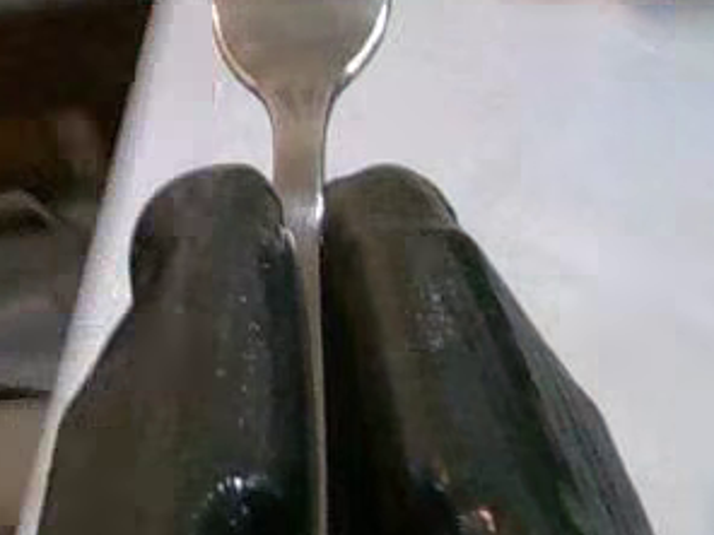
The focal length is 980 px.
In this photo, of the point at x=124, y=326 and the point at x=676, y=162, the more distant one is the point at x=676, y=162.
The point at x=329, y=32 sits 11.6 cm from the camera.
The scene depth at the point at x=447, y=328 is 7.0 cm.
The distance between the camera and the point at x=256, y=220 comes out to 8.4 cm.
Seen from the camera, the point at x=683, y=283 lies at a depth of 22.8 cm.
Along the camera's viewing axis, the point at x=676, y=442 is 19.2 cm out.
